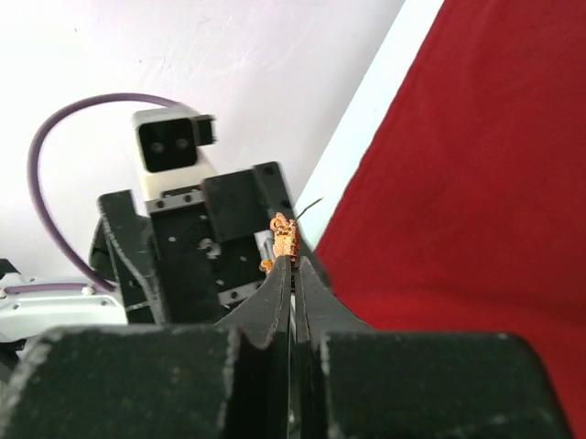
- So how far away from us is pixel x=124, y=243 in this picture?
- Maybe 225 mm.
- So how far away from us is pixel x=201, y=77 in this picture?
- Maybe 598 mm.
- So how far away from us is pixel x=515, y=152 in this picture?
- Maybe 297 mm.
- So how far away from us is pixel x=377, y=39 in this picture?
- Maybe 626 mm.
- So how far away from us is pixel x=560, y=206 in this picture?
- Maybe 249 mm.
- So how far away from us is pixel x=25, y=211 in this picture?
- Maybe 634 mm.
